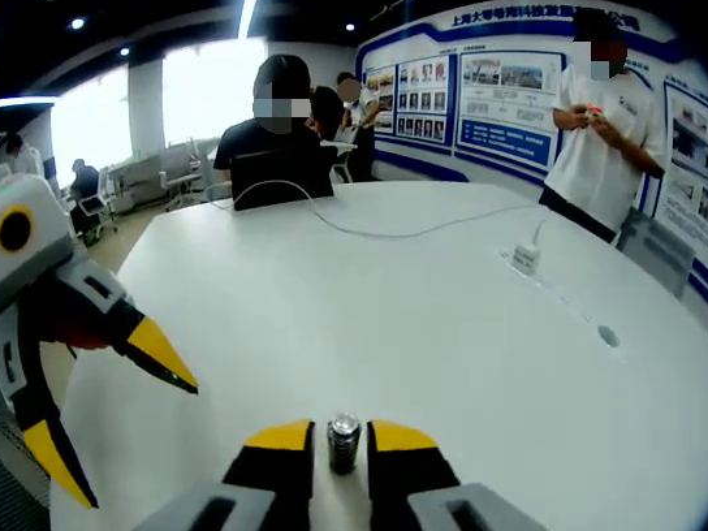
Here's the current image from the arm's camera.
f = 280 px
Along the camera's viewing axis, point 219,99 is 337.1 centimetres out.
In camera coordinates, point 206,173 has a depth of 110.5 centimetres.
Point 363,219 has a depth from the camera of 49.2 centimetres.
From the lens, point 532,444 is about 13.4 centimetres away.
